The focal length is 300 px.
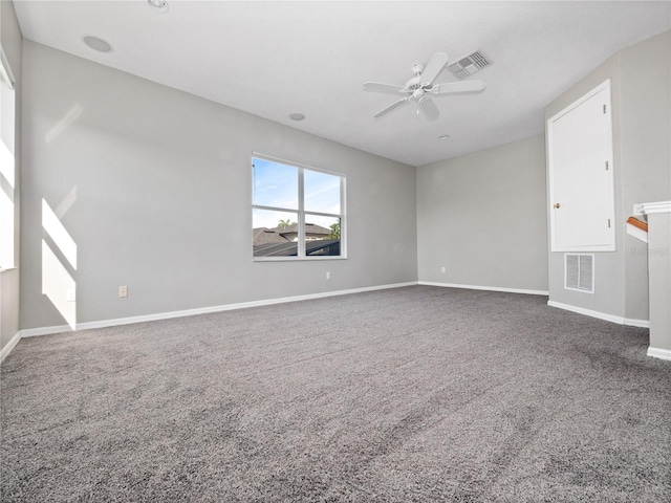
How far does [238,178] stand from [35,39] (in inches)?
87.4

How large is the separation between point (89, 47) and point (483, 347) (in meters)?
4.50

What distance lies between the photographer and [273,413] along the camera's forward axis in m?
1.39

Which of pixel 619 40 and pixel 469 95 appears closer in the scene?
pixel 619 40

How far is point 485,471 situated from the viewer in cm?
100

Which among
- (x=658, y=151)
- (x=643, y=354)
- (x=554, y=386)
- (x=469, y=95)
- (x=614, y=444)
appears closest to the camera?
(x=614, y=444)

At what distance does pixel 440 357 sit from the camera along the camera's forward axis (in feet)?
6.94

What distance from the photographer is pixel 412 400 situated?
1.50 m

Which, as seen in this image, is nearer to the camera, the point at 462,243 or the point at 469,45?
the point at 469,45

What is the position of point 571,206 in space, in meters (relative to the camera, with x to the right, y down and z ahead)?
(2.93, -0.55, 3.77)

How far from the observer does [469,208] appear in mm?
6266

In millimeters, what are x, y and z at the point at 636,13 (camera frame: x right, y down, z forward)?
(2552, -2019, 2574)

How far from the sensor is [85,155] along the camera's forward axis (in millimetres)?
3084

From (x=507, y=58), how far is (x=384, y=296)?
3.53m

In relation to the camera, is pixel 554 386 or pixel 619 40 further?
pixel 619 40

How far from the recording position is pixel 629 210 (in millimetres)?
3023

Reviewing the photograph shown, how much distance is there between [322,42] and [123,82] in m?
2.25

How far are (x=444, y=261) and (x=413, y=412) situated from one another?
5.67 meters

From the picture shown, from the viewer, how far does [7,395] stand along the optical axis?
1.59 meters

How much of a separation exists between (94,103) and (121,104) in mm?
233

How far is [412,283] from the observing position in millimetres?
6875

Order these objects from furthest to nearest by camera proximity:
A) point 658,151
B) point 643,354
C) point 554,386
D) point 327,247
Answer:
point 327,247 → point 658,151 → point 643,354 → point 554,386

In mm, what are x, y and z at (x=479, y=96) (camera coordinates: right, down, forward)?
(1868, -2003, 3939)
